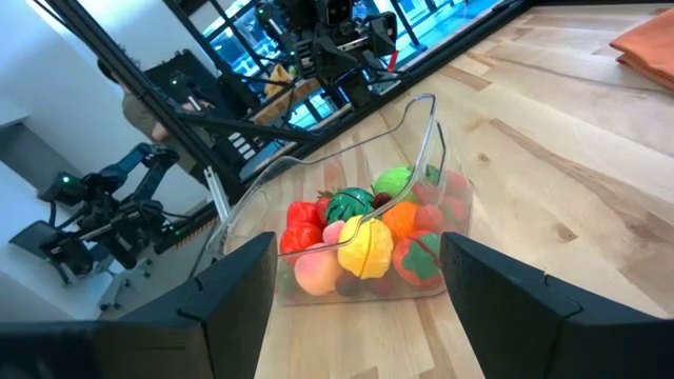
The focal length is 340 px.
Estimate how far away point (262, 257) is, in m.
0.087
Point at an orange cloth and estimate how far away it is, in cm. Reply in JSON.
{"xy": [645, 43], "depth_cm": 33.3}
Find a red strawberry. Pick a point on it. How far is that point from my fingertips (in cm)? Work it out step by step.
Where the fingertips would meet: at (370, 248), depth ≈ 10.9 cm
Red strawberry: at (302, 212), depth ≈ 43.0 cm
Forward = object depth - fingertip depth = 43.0 - 10.9 = 32.1 cm
Right of the fingertips ≈ -5.3 cm
Down from the fingertips ≈ 1.0 cm
Straight-line distance = sqrt(forward^2 + right^2 + down^2) = sqrt(32.1^2 + (-5.3)^2 + 1.0^2) = 32.5 cm
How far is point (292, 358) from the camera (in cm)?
32.0
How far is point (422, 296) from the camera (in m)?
0.288
